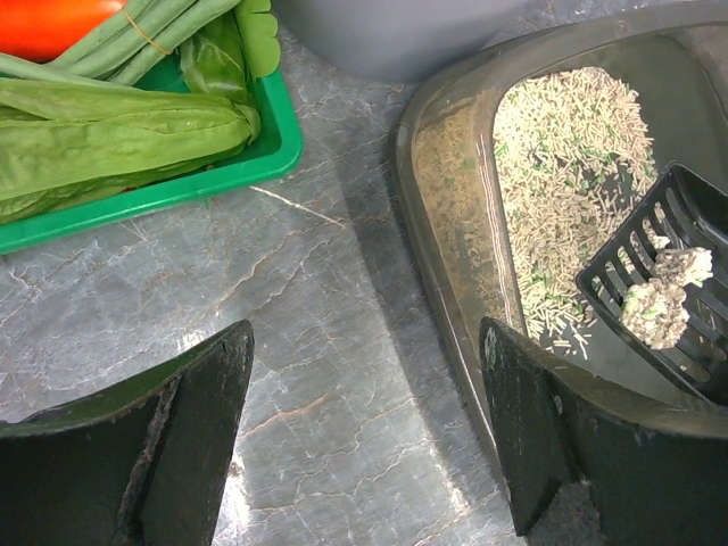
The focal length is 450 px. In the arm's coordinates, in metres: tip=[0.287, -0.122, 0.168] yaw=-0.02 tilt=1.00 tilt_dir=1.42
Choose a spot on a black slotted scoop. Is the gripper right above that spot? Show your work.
Black slotted scoop: at (684, 209)
Spot straight below the gripper: (319, 329)
Offset right in the image ≈ 0.197 m
Offset up in the image ≈ 0.067 m
Image right, in the arm's axes = (cos(yaw), sin(yaw)) = (cos(-0.02), sin(-0.02)) = (1.000, -0.020)
Image up, in the arm's axes = (-sin(yaw), cos(yaw)) = (0.020, 1.000)
Move = offset right · image right + offset up · image up = 0.197 · (1.000, -0.020) + 0.067 · (0.020, 1.000) = (0.198, 0.063) m
Goal = tip + move = (0.287, -0.122) + (0.198, 0.063) = (0.485, -0.059) m
Distance to move = √(0.198² + 0.063²) = 0.208 m
Lined up (within 0.02 m)? 0.208 ≥ 0.02, so no
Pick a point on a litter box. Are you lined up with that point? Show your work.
Litter box: at (666, 50)
Spot straight below the gripper: (319, 329)
Offset right in the image ≈ 0.241 m
Offset up in the image ≈ 0.199 m
Image right, in the arm's axes = (cos(yaw), sin(yaw)) = (cos(-0.02), sin(-0.02)) = (1.000, -0.020)
Image up, in the arm's axes = (-sin(yaw), cos(yaw)) = (0.020, 1.000)
Move = offset right · image right + offset up · image up = 0.241 · (1.000, -0.020) + 0.199 · (0.020, 1.000) = (0.245, 0.194) m
Goal = tip + move = (0.287, -0.122) + (0.245, 0.194) = (0.532, 0.072) m
Distance to move = √(0.245² + 0.194²) = 0.313 m
Lined up (within 0.02 m)? 0.313 ≥ 0.02, so no
